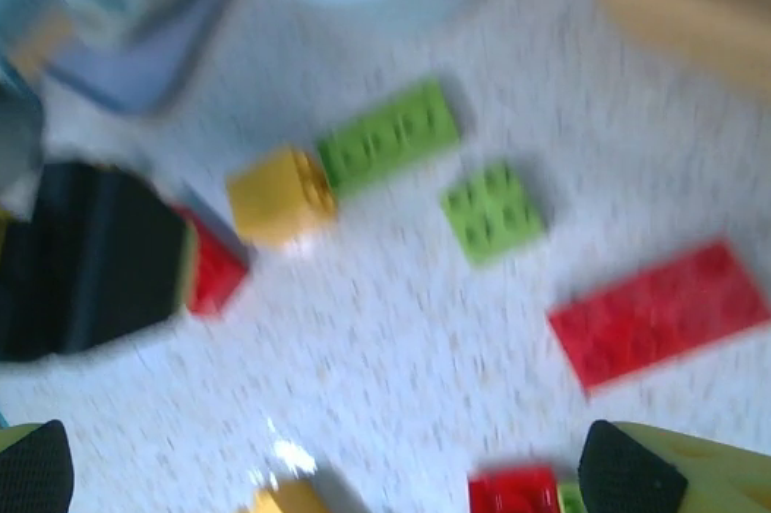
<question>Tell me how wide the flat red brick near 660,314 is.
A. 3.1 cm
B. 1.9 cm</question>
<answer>A</answer>
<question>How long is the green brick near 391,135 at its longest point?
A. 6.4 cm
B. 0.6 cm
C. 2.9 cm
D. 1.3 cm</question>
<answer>A</answer>
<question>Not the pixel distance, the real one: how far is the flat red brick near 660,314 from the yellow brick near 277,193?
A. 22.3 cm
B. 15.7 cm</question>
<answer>B</answer>
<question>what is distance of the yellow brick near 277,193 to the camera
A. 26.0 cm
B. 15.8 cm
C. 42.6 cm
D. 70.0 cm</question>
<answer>A</answer>
